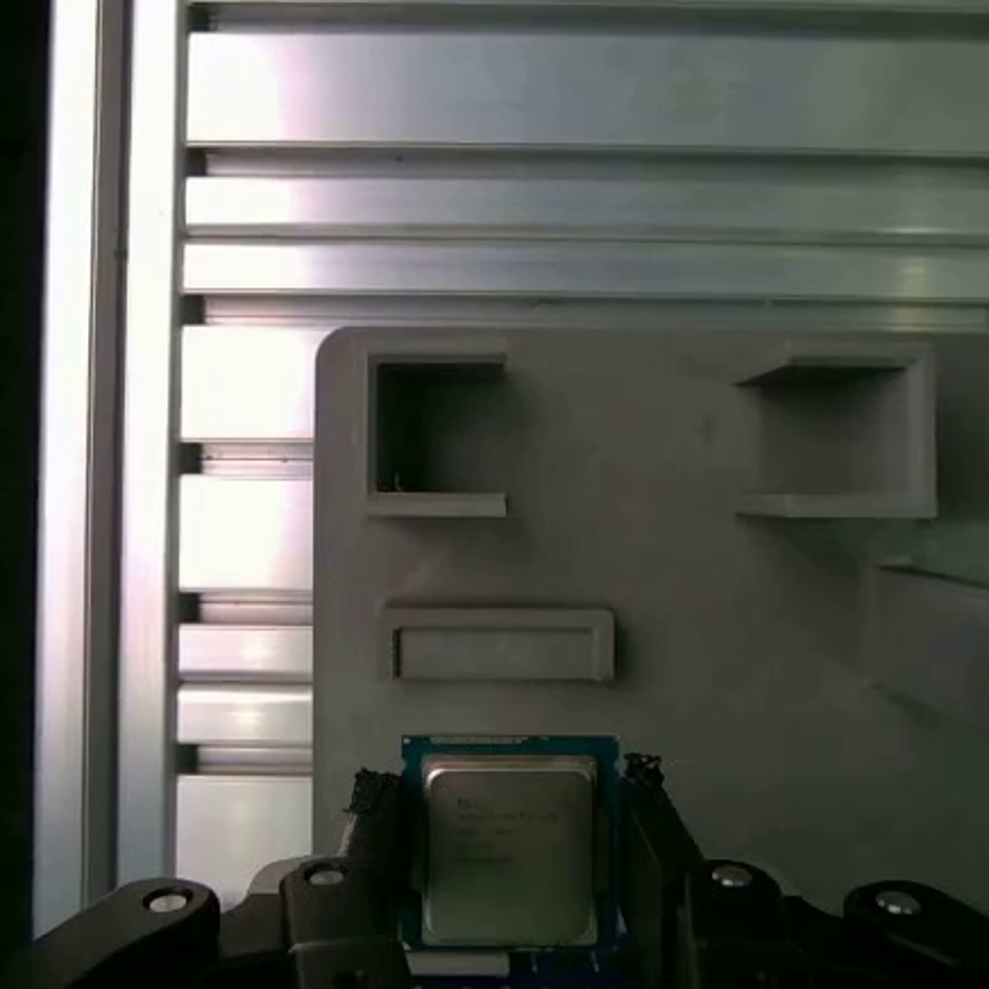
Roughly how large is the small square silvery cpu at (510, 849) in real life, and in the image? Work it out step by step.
True size ≈ 3.1 cm
Edges: (510, 756), (510, 944)
Size in pixels = 944 - 756 = 188 px
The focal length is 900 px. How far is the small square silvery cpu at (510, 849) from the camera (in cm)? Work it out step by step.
Distance = focal length × true size / size in pixels = 900 × 3.1 / 188 = 14.8 cm
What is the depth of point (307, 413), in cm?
24.0
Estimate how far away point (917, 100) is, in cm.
24.2
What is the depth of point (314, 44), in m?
0.24
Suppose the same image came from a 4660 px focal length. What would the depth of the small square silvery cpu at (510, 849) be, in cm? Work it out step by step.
Distance = focal length × true size / size in pixels = 4660 × 3.1 / 188 = 76.8 cm
